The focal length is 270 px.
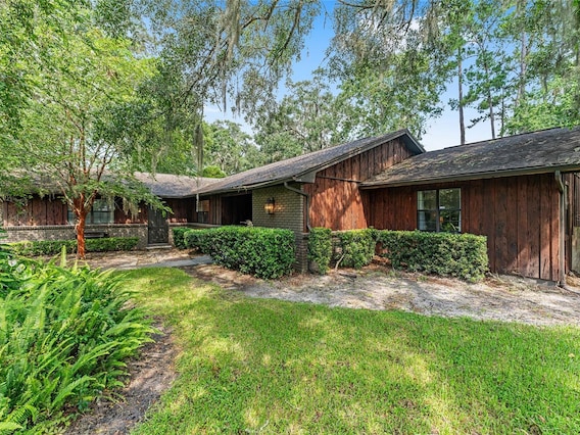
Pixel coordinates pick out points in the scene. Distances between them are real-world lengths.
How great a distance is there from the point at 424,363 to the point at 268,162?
26.2 metres

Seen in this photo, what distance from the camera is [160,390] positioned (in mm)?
2761

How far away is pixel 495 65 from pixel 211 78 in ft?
65.7

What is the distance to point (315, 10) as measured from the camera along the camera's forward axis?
20.6ft

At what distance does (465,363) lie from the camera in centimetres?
315

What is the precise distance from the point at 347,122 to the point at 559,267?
65.8ft

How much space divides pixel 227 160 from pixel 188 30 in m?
32.8

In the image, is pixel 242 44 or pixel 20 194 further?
pixel 20 194

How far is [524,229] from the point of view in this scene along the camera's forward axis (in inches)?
266

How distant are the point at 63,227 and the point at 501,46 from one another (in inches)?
1013

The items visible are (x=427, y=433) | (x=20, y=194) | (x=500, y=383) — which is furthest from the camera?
(x=20, y=194)

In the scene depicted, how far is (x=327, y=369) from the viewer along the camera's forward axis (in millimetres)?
3060

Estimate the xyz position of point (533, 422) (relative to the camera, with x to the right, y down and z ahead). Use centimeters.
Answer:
(201, 169, 230)

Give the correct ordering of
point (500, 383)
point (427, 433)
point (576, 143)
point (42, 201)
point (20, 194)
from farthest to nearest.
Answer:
1. point (42, 201)
2. point (20, 194)
3. point (576, 143)
4. point (500, 383)
5. point (427, 433)

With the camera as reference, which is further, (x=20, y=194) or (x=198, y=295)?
(x=20, y=194)

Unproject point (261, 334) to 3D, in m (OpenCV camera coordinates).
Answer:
(-0.41, 1.68, 3.93)

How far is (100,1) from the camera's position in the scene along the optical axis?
521 cm

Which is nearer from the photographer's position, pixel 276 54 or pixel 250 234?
pixel 276 54

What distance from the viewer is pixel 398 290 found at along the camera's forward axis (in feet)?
20.6

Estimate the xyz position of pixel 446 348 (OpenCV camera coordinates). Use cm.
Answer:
(196, 164, 347)

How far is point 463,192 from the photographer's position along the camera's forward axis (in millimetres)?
7858

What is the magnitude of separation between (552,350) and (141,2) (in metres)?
8.87

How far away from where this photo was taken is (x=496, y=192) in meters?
7.22
